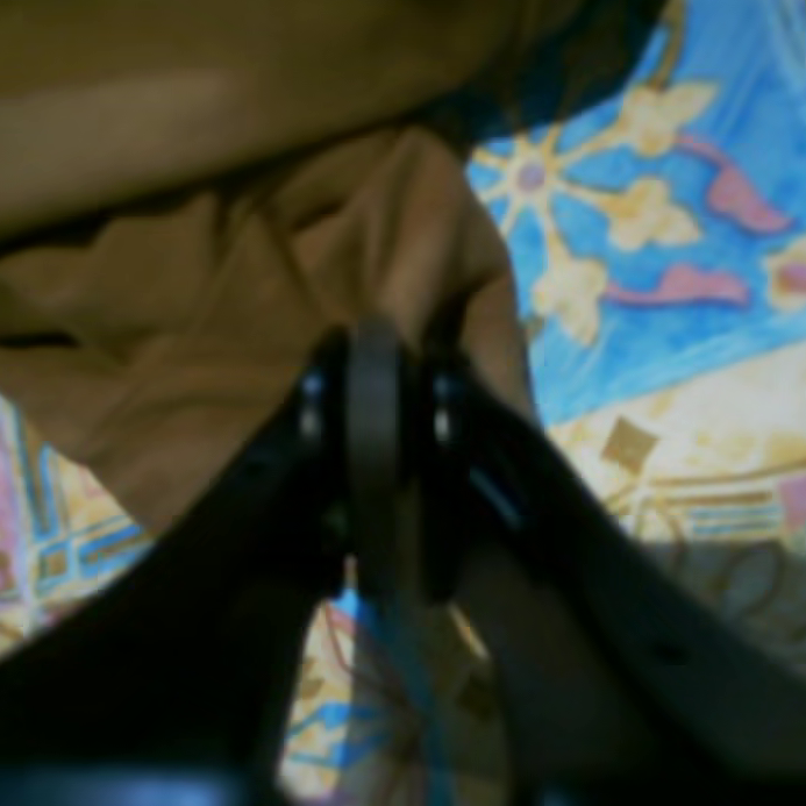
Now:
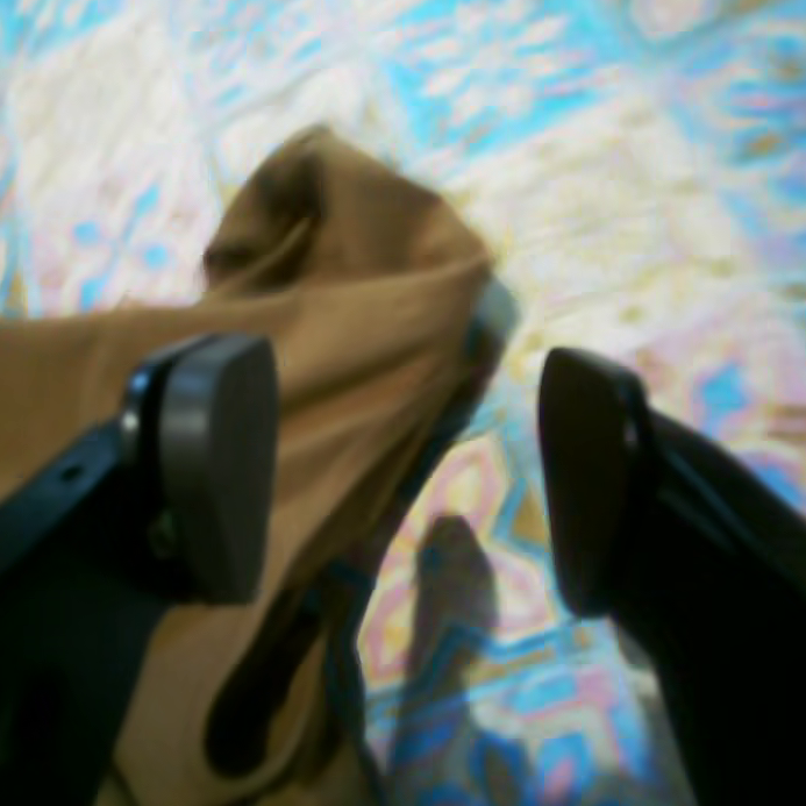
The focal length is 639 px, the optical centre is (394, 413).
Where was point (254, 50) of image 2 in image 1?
out of view
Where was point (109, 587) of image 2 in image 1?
on the gripper
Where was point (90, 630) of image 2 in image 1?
on the gripper
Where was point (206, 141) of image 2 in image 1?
out of view
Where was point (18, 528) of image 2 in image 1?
on the gripper
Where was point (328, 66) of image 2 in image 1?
out of view
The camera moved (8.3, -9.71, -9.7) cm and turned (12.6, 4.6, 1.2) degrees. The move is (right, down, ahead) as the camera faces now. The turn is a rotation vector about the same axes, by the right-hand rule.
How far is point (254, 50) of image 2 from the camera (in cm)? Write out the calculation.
In image 1: out of view, so can't triangulate
Estimated depth: about 28.5 cm
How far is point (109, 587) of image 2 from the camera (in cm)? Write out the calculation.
In image 1: it moves with the camera, so can't triangulate
Estimated depth: about 7.7 cm
